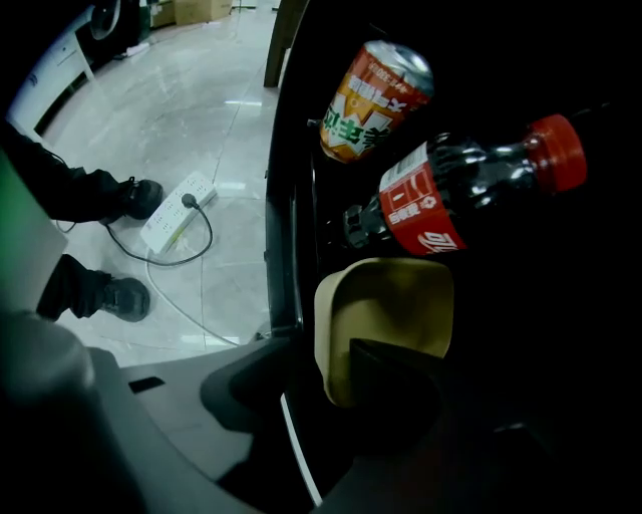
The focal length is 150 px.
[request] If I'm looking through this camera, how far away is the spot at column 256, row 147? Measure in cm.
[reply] 41.9 centimetres.
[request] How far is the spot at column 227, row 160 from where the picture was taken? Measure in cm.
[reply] 38.4 centimetres.
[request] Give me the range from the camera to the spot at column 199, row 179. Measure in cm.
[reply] 33.3 centimetres.
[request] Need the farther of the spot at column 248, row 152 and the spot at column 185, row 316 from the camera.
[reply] The spot at column 248, row 152.
